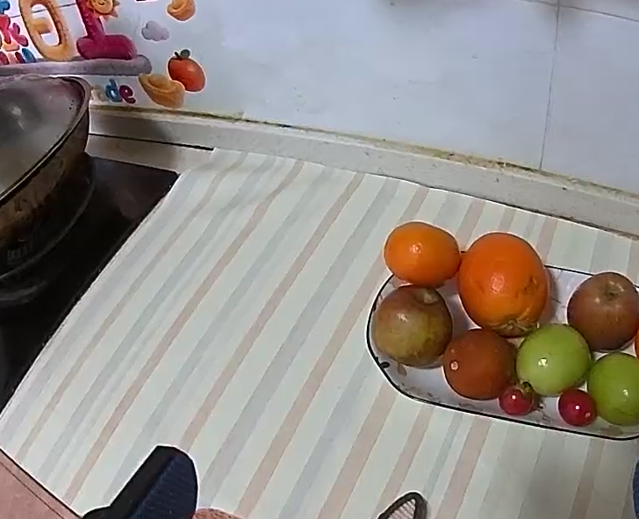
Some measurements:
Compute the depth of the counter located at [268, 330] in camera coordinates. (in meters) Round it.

approximately 0.51 meters

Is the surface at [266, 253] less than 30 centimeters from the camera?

no

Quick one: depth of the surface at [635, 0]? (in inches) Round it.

approximately 13 inches

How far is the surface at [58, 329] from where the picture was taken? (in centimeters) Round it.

approximately 56 centimeters

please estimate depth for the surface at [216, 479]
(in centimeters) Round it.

approximately 42 centimeters

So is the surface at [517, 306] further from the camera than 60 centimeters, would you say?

no

